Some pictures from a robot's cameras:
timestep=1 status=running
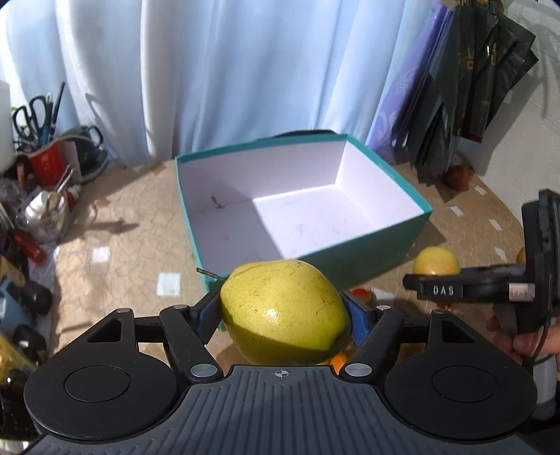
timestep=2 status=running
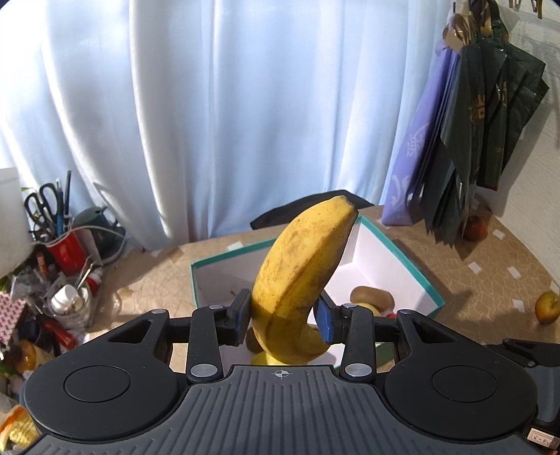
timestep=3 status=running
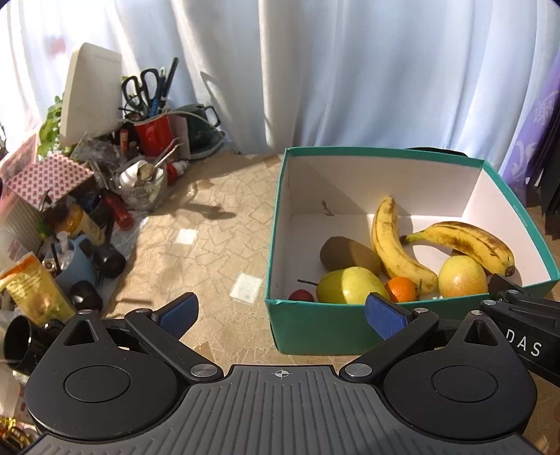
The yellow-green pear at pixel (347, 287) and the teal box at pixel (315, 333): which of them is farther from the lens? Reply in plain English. The yellow-green pear is the more distant one.
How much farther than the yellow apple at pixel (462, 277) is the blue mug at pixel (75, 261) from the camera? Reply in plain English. Estimated 0.066 meters.
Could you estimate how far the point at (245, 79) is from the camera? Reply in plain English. The point at (245, 79) sits about 0.454 meters away.
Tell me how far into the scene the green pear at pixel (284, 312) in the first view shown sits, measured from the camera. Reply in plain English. Approximately 0.109 meters.
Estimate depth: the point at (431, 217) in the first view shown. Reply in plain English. The depth is 0.459 meters.
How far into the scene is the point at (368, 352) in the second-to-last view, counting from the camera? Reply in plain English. Around 0.069 meters.
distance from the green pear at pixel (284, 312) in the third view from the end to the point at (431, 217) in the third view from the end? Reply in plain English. Somewhere around 0.464 meters.
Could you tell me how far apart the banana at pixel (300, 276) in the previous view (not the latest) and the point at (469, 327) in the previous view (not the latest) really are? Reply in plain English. Best guess: 0.433 meters.
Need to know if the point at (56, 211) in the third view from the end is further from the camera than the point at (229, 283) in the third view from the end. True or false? True
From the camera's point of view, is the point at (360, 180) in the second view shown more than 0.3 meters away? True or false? True
